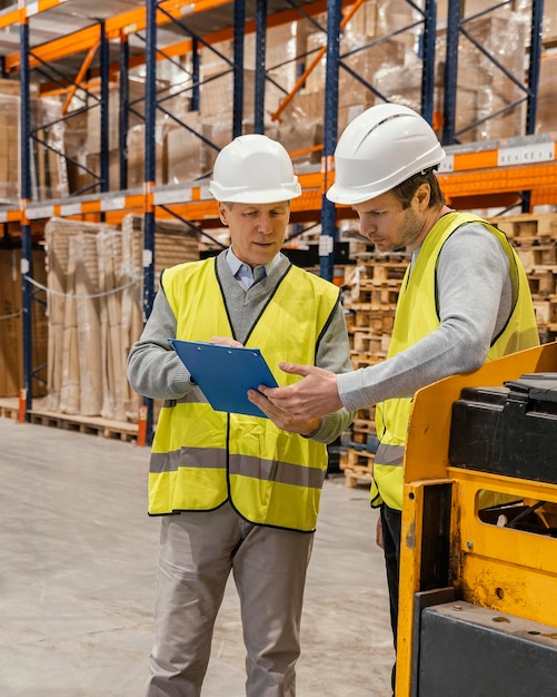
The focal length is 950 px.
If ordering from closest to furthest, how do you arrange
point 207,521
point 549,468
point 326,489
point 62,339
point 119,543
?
point 549,468 → point 207,521 → point 119,543 → point 326,489 → point 62,339

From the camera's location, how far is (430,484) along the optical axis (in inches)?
75.4

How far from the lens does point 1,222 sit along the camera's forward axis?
12.1 m

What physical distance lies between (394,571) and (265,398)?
629 mm

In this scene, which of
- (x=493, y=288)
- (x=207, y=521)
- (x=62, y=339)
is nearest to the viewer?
(x=493, y=288)

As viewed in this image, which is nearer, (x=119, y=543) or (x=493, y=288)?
(x=493, y=288)

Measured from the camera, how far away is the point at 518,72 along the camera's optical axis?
26.4 feet

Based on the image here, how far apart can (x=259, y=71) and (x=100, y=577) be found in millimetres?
6237

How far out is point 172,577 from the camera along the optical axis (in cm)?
266

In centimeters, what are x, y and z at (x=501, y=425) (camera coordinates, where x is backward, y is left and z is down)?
(-188, -44, 15)

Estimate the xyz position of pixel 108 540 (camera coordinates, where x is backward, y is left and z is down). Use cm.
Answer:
(-605, 108, 122)

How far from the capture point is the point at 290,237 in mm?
11125

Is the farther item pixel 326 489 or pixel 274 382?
pixel 326 489

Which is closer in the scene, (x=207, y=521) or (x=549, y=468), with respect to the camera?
(x=549, y=468)

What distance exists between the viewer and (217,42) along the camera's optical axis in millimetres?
11906

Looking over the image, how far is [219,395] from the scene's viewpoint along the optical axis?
249 centimetres

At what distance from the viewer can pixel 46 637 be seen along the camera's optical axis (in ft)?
14.2

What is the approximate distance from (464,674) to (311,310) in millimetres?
1201

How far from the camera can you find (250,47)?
43.5 feet

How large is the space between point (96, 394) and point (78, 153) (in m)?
3.61

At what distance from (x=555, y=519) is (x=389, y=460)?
1.47 feet

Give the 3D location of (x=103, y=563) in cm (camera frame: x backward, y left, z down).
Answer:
(-554, 102, 125)

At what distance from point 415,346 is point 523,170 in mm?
5381
